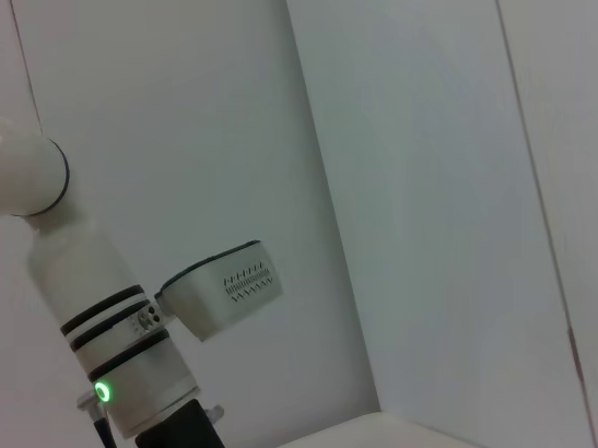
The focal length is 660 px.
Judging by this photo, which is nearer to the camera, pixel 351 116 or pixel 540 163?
pixel 540 163

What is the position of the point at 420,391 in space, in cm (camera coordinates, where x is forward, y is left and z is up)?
(77.2, -14.1, -19.5)

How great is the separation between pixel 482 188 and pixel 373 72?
0.639 feet

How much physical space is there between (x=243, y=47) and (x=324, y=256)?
1.000ft

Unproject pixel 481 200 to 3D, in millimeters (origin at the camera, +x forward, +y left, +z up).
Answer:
(594, -163, 21)

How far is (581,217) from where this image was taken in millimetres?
501

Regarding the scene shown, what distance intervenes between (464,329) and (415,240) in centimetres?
10.4

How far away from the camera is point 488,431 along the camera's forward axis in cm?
67.5

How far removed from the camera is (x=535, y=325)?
576 mm

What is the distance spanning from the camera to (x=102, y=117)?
2.722ft

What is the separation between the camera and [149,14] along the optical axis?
847 millimetres

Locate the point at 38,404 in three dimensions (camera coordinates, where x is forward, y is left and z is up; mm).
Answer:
(797, 312, -217)

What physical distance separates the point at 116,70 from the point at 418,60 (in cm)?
39.9

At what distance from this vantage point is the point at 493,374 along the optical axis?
64.4cm

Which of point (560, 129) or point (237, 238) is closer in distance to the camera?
point (560, 129)

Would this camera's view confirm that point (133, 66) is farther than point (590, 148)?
Yes

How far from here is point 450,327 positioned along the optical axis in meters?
0.69

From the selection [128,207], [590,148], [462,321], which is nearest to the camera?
[590,148]

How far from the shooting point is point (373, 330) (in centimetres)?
84.1

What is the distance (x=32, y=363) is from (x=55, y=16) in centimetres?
42.1

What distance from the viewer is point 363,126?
2.472 ft

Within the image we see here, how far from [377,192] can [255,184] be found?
0.20 m

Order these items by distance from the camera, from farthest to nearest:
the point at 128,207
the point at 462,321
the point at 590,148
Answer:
the point at 128,207 → the point at 462,321 → the point at 590,148
